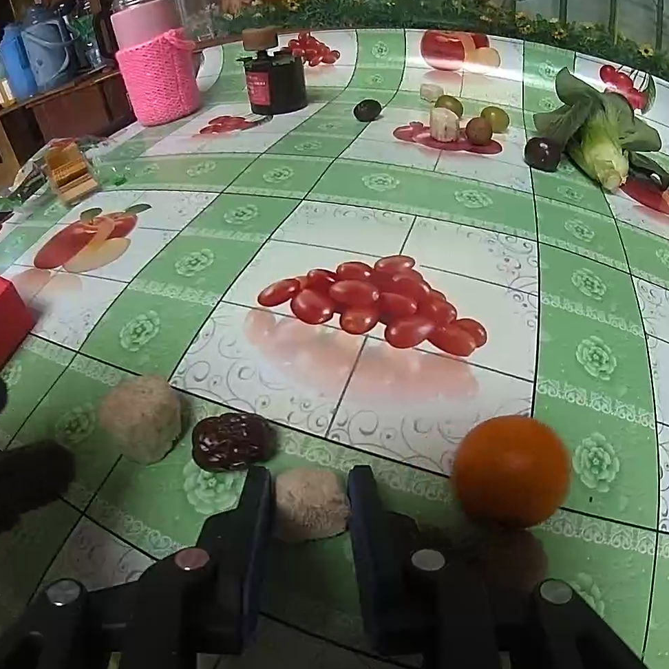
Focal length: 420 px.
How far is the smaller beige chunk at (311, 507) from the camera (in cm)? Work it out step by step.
Physical size ≈ 2.0 cm
Endpoints: (311, 467), (311, 539)
Size in pixels = 539 − 467 = 72 px
Distance from the camera = focal length × physical size / size in pixels = 420 × 2.0 / 72 = 11.7 cm
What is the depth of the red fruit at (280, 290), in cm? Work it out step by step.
Physical size ≈ 2.1 cm
Endpoints: (258, 301), (300, 282)
Size in pixels = √((300 − 258)² + (301 − 282)²) = 46 px
Distance from the camera = focal length × physical size / size in pixels = 420 × 2.1 / 46 = 19.2 cm
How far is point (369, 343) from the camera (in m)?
0.162
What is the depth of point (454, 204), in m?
0.219
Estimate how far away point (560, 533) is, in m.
0.109
